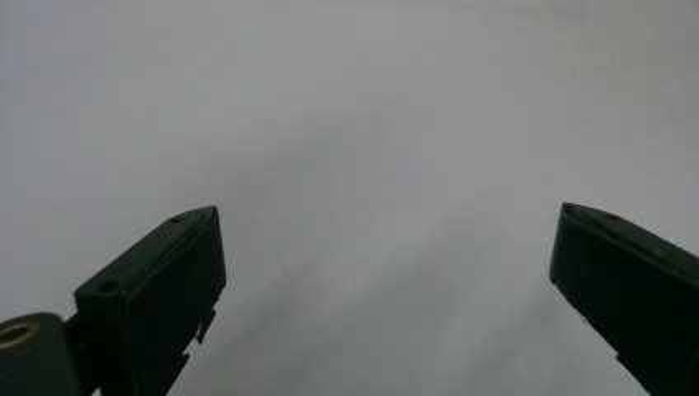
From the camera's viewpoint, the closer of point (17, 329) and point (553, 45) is point (17, 329).
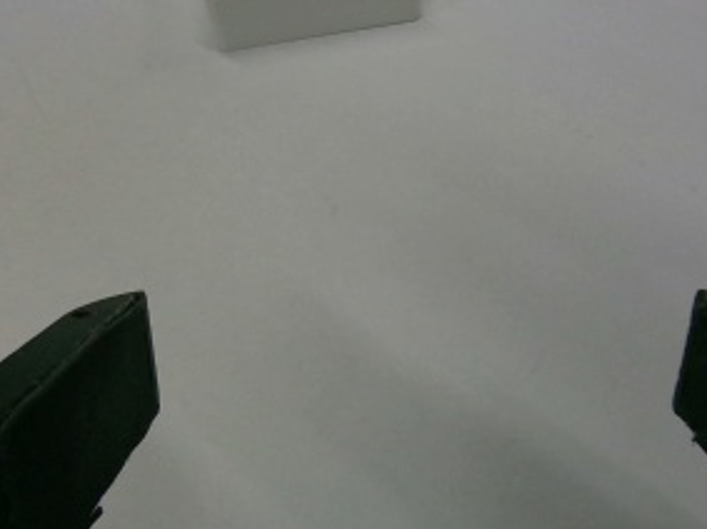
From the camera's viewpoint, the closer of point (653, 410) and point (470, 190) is point (653, 410).
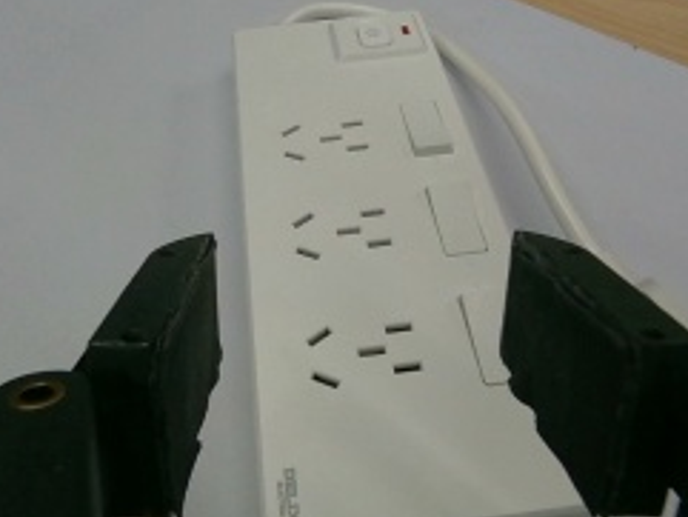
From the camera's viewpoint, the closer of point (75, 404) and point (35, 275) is point (75, 404).
